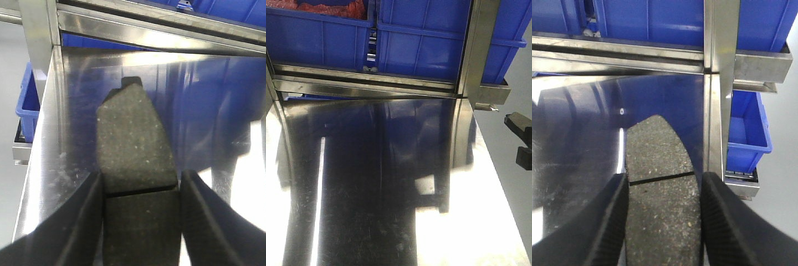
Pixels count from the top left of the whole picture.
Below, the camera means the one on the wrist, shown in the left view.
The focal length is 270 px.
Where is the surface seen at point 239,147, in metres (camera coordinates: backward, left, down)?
(-0.431, -0.169, 0.023)

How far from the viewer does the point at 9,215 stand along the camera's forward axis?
1.124m

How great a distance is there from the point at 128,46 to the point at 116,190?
0.516 meters

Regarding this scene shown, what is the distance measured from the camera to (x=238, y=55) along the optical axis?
24.84 inches

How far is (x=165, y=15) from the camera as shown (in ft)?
1.876

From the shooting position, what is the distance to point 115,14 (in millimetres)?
552

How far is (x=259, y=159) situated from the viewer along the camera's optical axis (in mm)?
419

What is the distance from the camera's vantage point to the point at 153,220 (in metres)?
0.110

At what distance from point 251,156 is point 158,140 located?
0.351 meters

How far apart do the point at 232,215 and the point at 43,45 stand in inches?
21.36

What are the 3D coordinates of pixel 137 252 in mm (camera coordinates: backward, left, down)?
(-111, -2, 47)

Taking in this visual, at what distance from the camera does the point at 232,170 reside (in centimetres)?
39.9

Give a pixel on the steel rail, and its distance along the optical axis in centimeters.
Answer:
(165, 33), 56.2 centimeters

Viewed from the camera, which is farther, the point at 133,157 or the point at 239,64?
the point at 239,64

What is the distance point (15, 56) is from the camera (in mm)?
1783

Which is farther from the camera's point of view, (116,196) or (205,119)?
(205,119)

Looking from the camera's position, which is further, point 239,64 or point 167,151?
point 239,64

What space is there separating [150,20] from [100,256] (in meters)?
0.472
